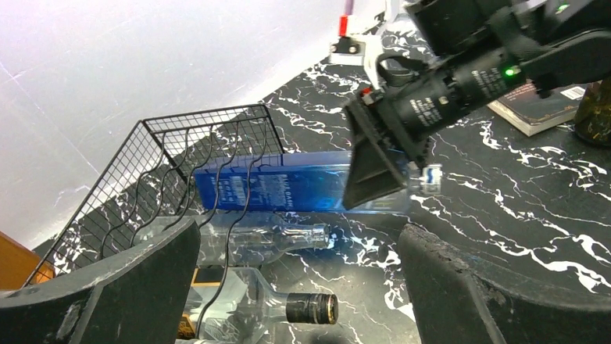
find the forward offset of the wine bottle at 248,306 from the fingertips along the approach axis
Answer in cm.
4.7 cm
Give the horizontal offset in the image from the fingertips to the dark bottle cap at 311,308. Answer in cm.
right by 1.2 cm
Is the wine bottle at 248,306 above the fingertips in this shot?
no
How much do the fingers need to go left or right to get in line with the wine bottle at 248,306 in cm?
left by 5.2 cm
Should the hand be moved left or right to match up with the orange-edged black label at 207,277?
left
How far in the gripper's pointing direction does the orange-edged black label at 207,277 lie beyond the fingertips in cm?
8.0 cm
